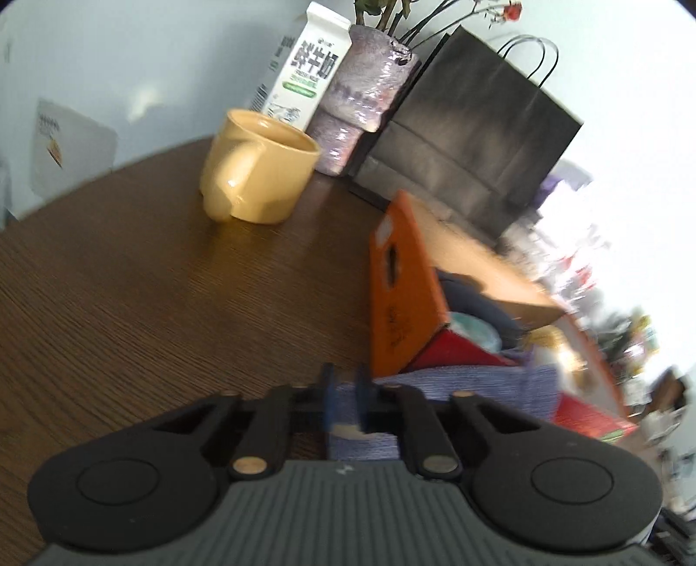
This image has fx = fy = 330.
Query: Can you tell if point <94, 316> is more than 5.7 cm away from the camera?
Result: yes
Query: Can you tell if point <487, 395> is more than 20 cm away from the camera?
Result: no
Query: Can you tell if point <558, 115> is more than 81 cm away from the camera?
Result: no
Query: Can you tell if point <266, 210> is more than 10 cm away from the camera?
Result: yes
